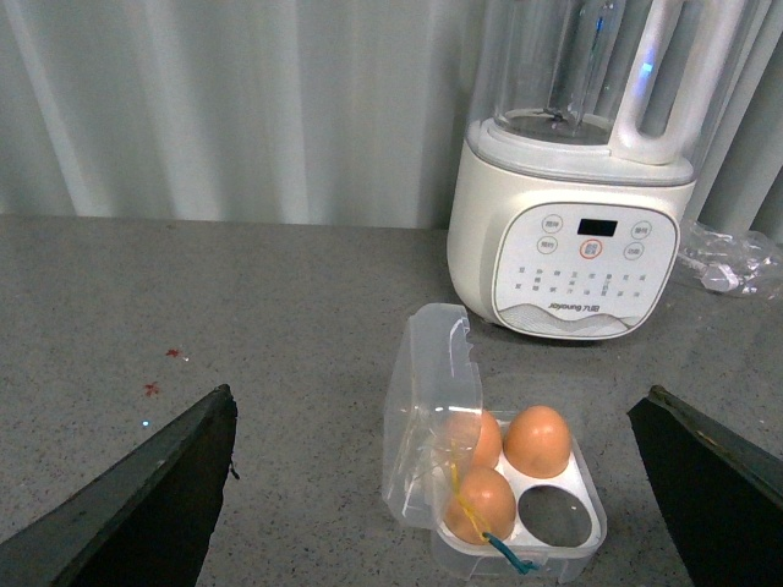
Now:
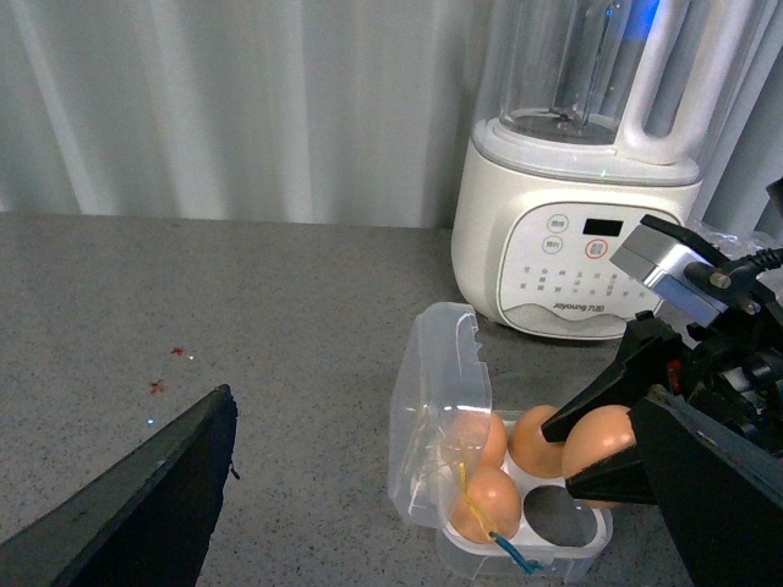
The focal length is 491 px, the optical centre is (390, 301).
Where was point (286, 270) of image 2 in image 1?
[282, 271]
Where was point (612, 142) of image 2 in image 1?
[606, 142]
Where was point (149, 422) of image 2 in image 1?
[144, 424]
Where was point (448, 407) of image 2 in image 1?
[439, 408]
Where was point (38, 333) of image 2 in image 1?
[33, 335]
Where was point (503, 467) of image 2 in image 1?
[497, 468]
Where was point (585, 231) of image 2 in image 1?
[580, 231]
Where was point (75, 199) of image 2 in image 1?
[70, 201]
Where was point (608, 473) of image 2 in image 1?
moved
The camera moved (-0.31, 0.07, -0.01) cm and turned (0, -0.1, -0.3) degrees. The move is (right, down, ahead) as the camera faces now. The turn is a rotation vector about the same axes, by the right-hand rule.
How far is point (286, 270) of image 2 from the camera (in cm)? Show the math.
Same point in image 1: (282, 271)
Lens distortion: small
Corrected for the turn = (282, 271) rotated by (0, 0.1, 0.3) degrees = (283, 270)
Disparity in x = 283 - 286 = -3 px, too small to triangulate
Estimated depth ≈ 58.5 cm
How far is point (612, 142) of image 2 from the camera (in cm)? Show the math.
Same point in image 1: (606, 142)
Lens distortion: small
Corrected for the turn = (606, 142) rotated by (0, 0.1, 0.3) degrees = (608, 143)
Disparity in x = 608 - 612 = -4 px, too small to triangulate
Estimated depth ≈ 43.4 cm
